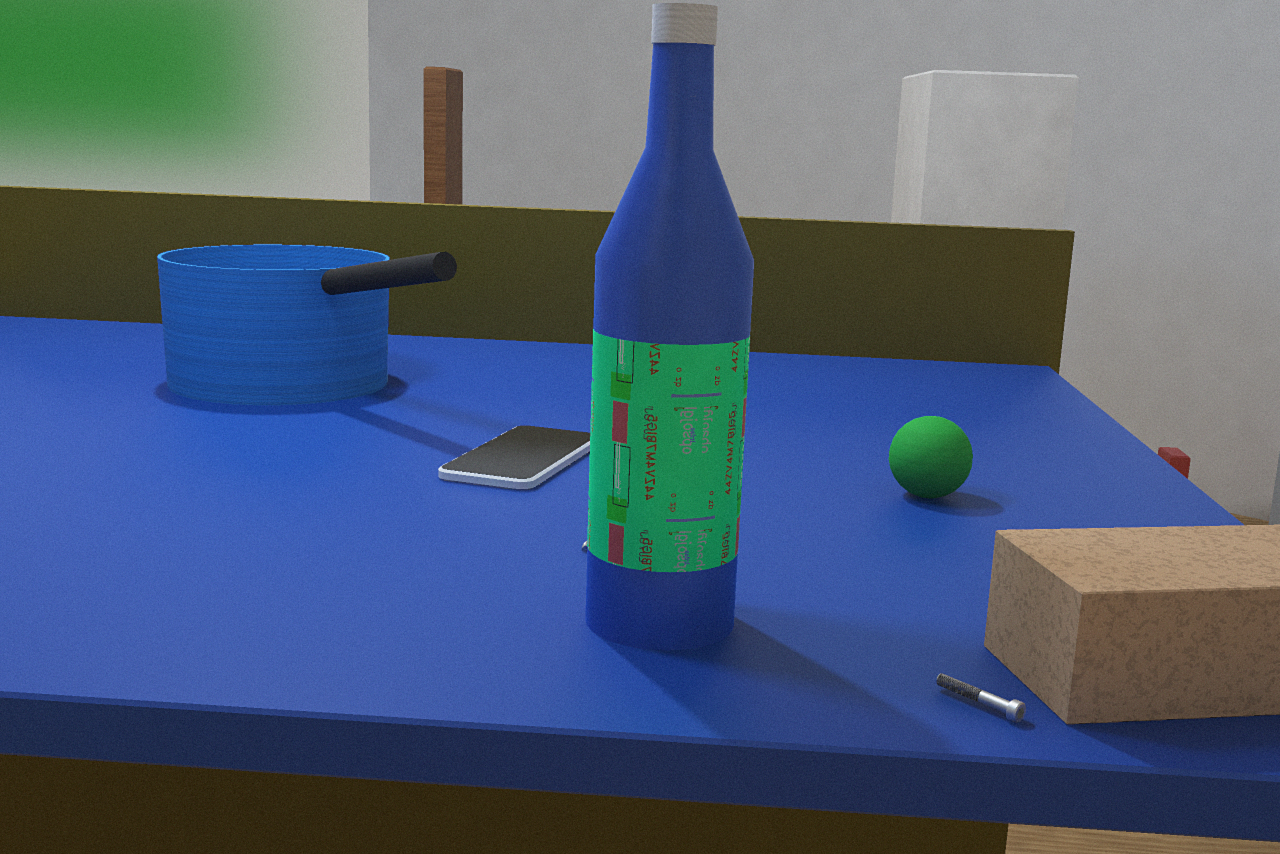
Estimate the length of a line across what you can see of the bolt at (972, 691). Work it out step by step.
True size ≈ 4.4 cm
Endpoints: (937, 677), (1024, 714)
Size in pixels = √((1024 - 937)² + (714 - 677)²) = 95 px
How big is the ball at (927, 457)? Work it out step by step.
True size ≈ 5.5 cm
Endpoints: (889, 457), (972, 457)
Size in pixels = 972 - 889 = 83 px
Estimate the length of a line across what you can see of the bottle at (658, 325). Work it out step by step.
True size ≈ 7.3 cm
Endpoints: (594, 324), (749, 328)
Size in pixels = √((749 - 594)² + (328 - 324)²) = 155 px
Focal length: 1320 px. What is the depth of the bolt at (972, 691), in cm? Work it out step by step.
Depth = focal length · true size / size in pixels = 1320 · 4.4 / 95 = 61.1 cm
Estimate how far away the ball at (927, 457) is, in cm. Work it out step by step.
Depth = focal length · true size / size in pixels = 1320 · 5.5 / 83 = 87.5 cm
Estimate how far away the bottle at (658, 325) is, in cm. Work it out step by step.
Depth = focal length · true size / size in pixels = 1320 · 7.3 / 155 = 62.2 cm
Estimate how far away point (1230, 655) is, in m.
0.58
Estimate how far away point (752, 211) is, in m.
4.68
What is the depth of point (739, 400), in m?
0.63
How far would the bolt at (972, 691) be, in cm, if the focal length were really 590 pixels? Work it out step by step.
Depth = focal length · true size / size in pixels = 590 · 4.4 / 95 = 27.3 cm
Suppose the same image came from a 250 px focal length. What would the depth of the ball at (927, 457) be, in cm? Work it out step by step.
Depth = focal length · true size / size in pixels = 250 · 5.5 / 83 = 16.6 cm
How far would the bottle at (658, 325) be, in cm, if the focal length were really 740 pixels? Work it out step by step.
Depth = focal length · true size / size in pixels = 740 · 7.3 / 155 = 34.9 cm
